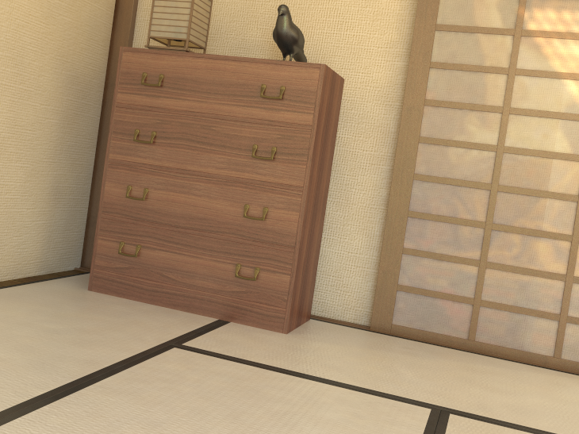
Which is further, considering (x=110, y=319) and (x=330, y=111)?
(x=330, y=111)

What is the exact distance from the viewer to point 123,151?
3.32 meters

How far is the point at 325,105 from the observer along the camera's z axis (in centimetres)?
314

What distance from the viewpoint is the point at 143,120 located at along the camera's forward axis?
3285 mm

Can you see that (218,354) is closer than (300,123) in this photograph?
Yes

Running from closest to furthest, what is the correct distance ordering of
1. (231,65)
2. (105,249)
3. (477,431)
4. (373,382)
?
(477,431) < (373,382) < (231,65) < (105,249)

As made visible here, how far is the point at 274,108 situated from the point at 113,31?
53.8 inches

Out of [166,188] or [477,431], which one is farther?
[166,188]

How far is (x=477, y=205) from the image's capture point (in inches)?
132

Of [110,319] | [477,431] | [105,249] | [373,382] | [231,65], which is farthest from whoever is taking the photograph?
[105,249]

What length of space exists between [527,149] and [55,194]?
2.36 m

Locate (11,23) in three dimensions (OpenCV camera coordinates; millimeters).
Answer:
(-1265, -881, 3114)

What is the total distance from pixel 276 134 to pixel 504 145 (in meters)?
1.07

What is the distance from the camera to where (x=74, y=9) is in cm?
354

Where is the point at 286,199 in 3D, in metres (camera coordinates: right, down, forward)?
(-0.01, -0.08, 3.10)

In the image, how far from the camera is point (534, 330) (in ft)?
10.8

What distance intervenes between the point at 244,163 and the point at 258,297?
60 cm

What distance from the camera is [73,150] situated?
12.3 ft

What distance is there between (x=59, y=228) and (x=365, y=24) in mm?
1933

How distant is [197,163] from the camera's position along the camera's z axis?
321cm

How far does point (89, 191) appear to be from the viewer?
3953mm

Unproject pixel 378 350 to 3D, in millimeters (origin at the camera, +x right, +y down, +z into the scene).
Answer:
(382, 572, 3074)

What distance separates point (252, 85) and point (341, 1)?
0.83m
